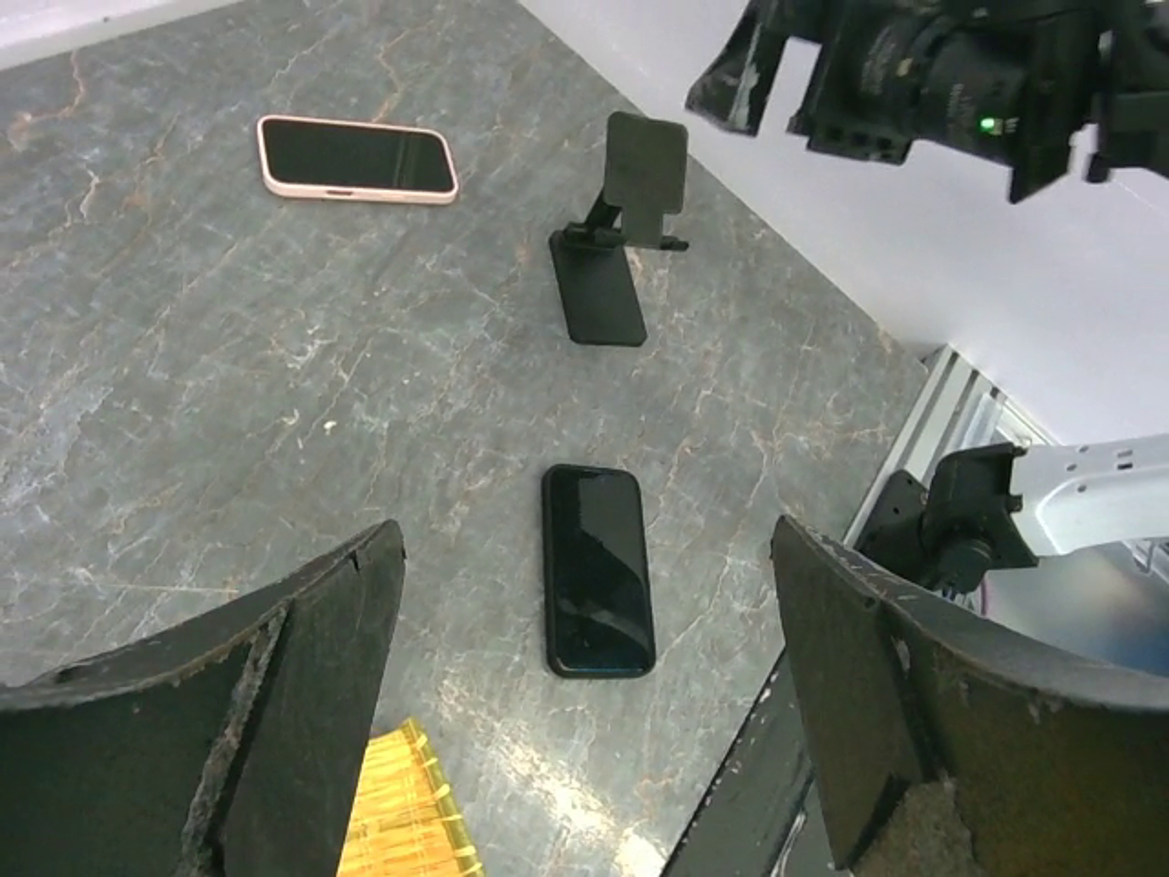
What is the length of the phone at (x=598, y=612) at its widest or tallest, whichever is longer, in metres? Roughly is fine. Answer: 0.15 metres.
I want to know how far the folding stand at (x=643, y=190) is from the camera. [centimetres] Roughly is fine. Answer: 54 centimetres.
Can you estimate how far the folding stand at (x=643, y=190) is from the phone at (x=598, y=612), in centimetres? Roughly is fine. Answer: 31 centimetres.
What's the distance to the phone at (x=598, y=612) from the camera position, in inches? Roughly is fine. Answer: 19 inches.
